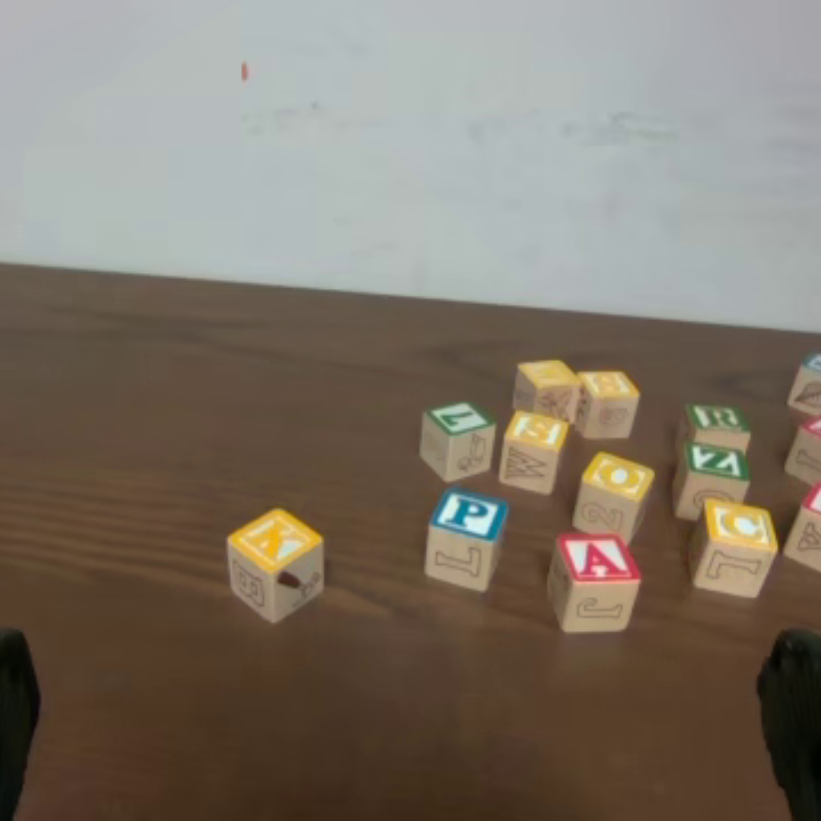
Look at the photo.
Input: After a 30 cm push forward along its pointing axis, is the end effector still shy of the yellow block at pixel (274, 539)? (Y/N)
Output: N
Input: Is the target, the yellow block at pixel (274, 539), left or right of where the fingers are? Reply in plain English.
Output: Should be left.
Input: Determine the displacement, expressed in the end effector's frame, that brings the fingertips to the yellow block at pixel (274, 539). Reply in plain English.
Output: Go 4.9 cm to the left, 11.3 cm down and 18.5 cm forward.
